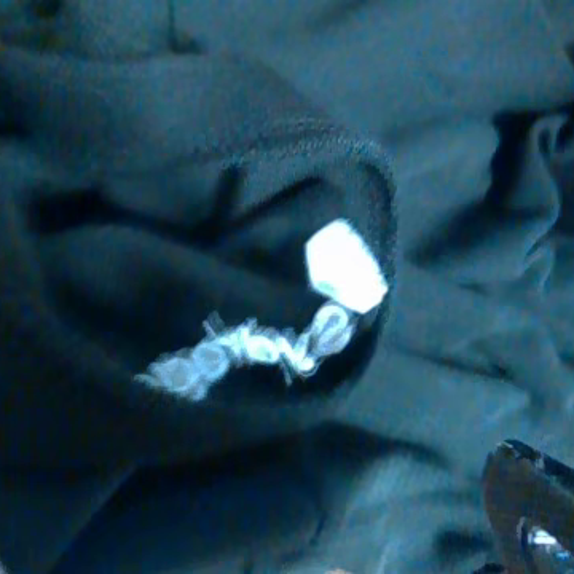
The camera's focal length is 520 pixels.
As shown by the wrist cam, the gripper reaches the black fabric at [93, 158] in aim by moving up.
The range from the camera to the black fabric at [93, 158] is 10.7 cm.
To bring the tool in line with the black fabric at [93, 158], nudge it left.
